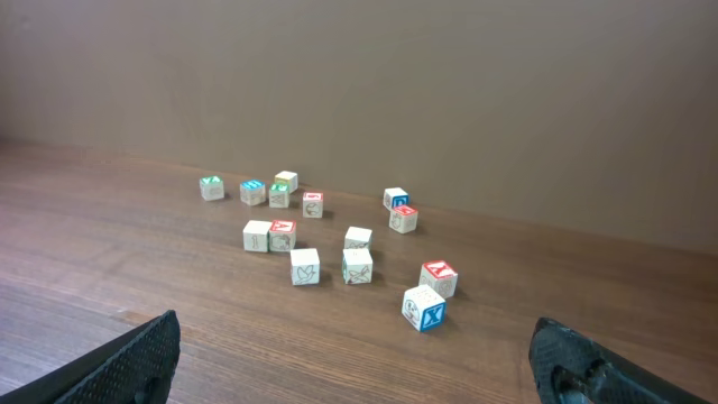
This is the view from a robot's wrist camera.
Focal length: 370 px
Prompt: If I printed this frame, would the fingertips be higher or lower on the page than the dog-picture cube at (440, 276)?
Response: lower

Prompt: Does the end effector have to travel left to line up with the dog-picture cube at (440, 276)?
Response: no

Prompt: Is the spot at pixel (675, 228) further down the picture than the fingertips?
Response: no

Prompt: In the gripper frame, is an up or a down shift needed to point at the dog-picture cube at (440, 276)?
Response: down

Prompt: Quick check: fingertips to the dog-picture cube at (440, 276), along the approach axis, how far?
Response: 0.253 m

